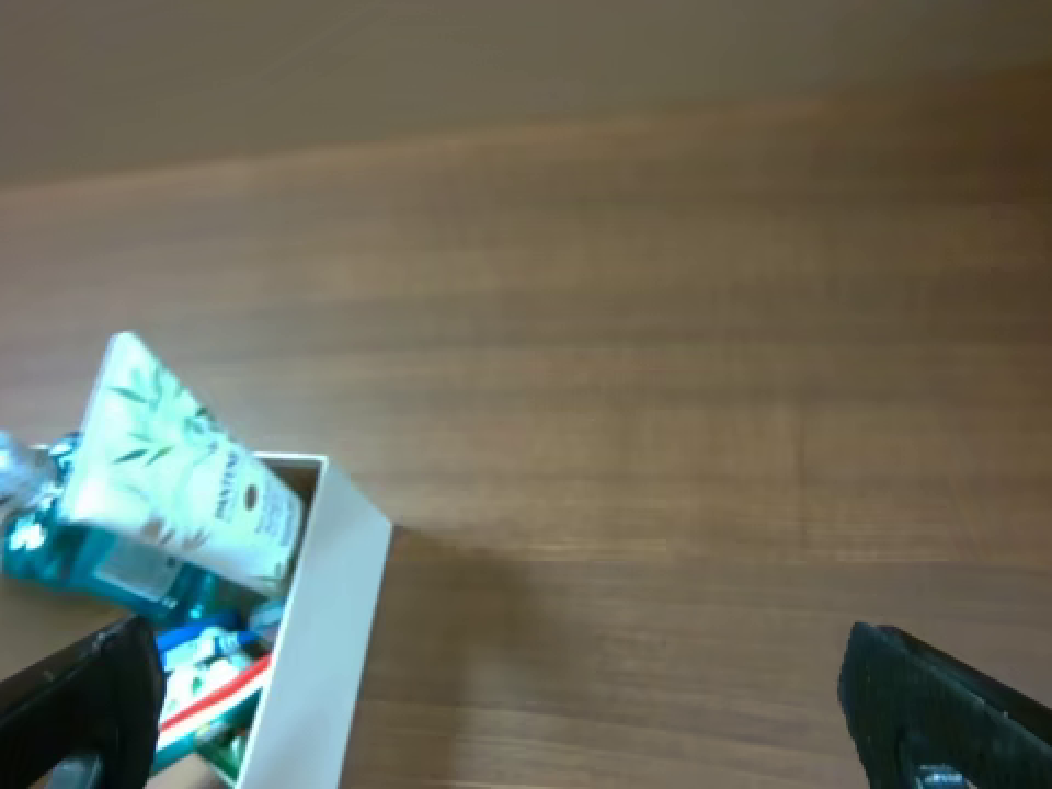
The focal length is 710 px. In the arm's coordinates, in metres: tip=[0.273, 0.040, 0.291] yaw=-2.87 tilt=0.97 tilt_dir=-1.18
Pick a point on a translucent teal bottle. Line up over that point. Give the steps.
Translucent teal bottle: at (7, 474)
Going straight down, the gripper lands at: (618, 767)
Gap right in the picture ≈ -0.250 m
Gap up in the picture ≈ 0.103 m
Picture right, in the arm's axes = (cos(yaw), sin(yaw)) = (cos(-2.87), sin(-2.87)) = (-0.963, -0.268)
Picture up, in the arm's axes = (-sin(yaw), cos(yaw)) = (0.268, -0.963)
Move = gap right × picture right + gap up × picture up = -0.250 × (-0.963, -0.268) + 0.103 × (0.268, -0.963) = (0.268, -0.032) m
Target = tip + move = (0.273, 0.040) + (0.268, -0.032) = (0.541, 0.008) m
Length of the move = √(0.268² + (-0.032)²) = 0.270 m
Lined up before the move (within 0.02 m)? 0.270 ≥ 0.02, so no
